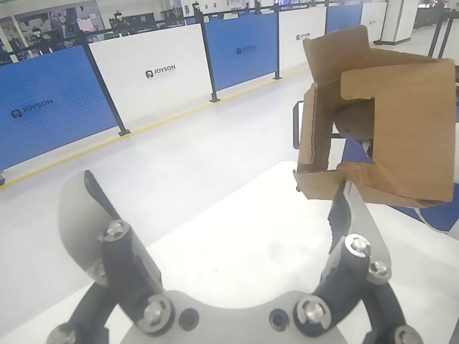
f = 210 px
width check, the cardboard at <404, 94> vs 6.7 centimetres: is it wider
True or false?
true
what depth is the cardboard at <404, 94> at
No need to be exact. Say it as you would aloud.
twelve centimetres
